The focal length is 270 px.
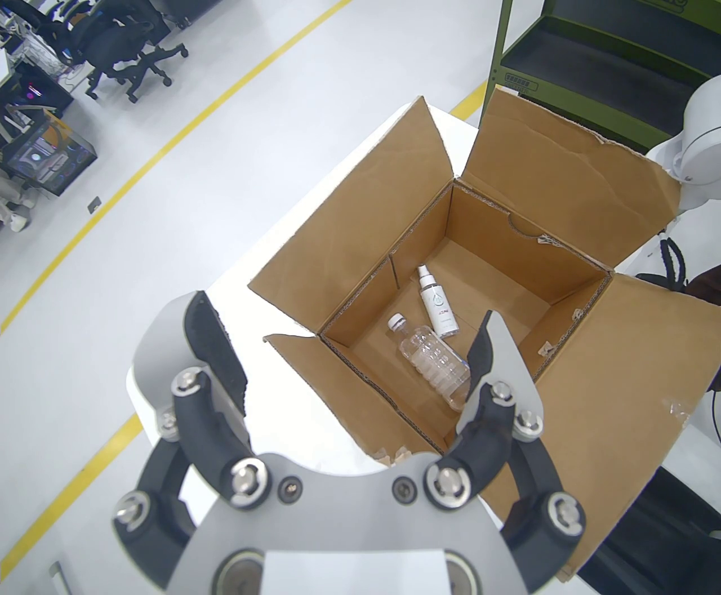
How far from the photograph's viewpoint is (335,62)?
1.724 meters

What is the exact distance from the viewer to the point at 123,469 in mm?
1213

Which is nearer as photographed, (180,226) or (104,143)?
(180,226)

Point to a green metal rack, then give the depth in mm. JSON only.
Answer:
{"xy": [597, 69], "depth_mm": 762}

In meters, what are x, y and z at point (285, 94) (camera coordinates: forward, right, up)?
(1.731, -0.435, 1.360)

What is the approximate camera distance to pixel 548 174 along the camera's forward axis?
12.13 inches

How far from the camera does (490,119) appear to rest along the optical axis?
0.315 meters

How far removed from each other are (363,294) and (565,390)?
26.0 centimetres

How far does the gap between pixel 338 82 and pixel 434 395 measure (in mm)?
1970

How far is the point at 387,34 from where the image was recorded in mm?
1710

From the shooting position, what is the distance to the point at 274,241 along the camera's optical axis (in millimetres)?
624

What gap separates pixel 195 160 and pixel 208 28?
1669 mm

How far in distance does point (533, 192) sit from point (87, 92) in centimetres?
380.6

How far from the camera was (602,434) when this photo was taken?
0.754ft

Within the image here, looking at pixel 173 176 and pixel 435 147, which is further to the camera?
pixel 173 176

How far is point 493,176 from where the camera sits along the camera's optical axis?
1.162 ft

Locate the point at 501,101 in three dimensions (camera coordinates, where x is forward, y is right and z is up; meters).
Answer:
(0.295, 0.173, 0.228)

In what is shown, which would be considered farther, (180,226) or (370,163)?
(180,226)

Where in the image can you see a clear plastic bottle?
(435, 363)

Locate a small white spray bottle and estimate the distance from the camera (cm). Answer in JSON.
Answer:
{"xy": [437, 303], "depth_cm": 46.0}
